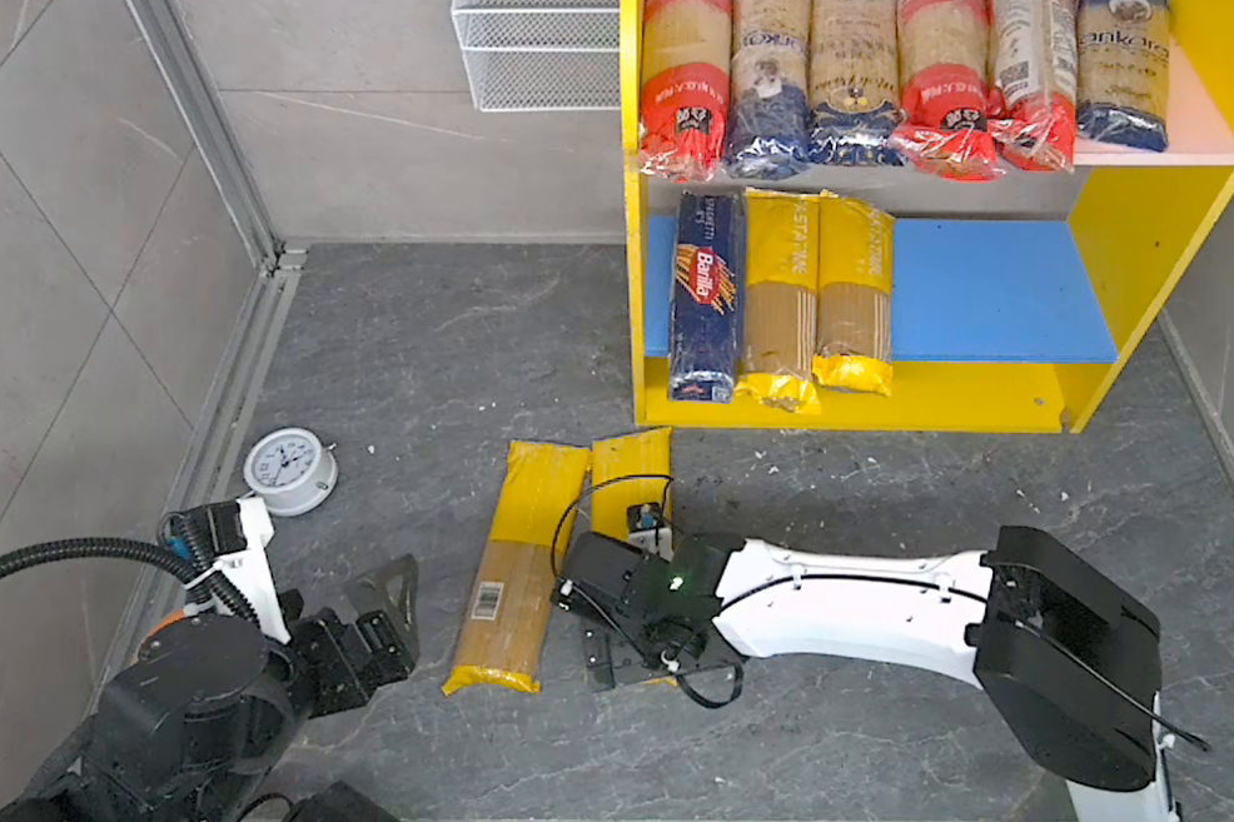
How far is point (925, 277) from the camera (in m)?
0.997
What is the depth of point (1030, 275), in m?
1.005
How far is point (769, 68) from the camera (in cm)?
75.2
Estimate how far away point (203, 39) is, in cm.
103.8
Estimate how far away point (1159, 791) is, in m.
0.566
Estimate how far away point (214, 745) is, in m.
0.430
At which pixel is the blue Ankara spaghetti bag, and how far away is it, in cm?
(1125, 4), 82.0 cm
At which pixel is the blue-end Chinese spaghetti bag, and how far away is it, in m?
(856, 120), 0.704 m
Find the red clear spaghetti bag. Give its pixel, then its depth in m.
(686, 23), 0.794 m
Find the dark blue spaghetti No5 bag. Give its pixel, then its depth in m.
(708, 263), 0.959 m
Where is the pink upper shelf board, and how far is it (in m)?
(1195, 138), 0.740 m
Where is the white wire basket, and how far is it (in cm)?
(538, 33), 90.7 cm
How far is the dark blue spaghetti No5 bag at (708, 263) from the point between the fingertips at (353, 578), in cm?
48.1
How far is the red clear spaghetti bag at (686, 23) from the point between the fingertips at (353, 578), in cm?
52.4
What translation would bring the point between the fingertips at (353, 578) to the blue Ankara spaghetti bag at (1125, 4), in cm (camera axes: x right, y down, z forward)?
63.4, -46.6, 18.0
